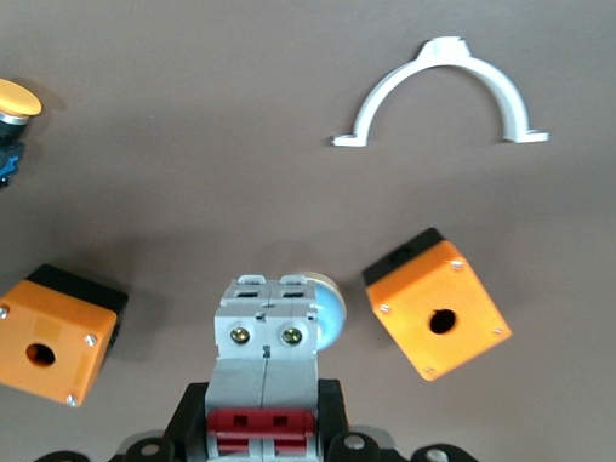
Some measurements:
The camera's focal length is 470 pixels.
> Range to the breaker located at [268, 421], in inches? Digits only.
5.4
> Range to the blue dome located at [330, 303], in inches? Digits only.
14.6
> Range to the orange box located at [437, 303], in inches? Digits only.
13.1
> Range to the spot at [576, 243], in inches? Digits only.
15.4
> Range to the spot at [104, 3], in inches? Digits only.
12.5
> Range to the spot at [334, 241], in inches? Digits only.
15.1
